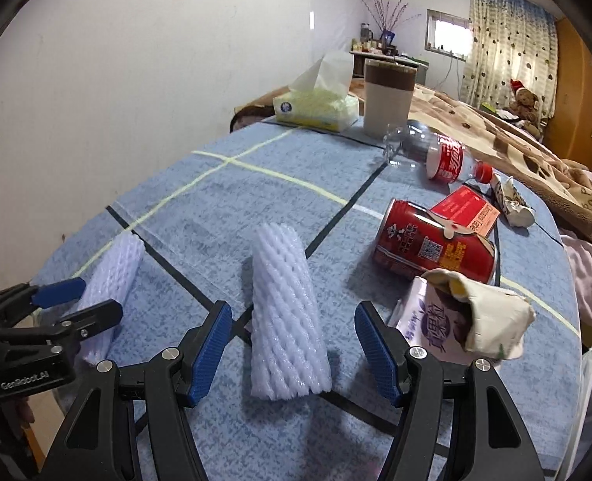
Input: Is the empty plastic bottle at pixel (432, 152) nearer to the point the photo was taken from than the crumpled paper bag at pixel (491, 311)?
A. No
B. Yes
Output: A
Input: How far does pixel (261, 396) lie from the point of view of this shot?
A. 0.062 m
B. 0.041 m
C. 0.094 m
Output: C
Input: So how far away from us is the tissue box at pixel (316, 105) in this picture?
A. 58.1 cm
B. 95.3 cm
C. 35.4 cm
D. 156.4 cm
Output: C
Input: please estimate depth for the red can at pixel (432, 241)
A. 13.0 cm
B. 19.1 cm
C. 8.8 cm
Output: A
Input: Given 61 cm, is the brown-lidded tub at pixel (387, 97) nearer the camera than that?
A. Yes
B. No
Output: A
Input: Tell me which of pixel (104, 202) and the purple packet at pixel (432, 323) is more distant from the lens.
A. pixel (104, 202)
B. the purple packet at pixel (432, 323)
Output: A
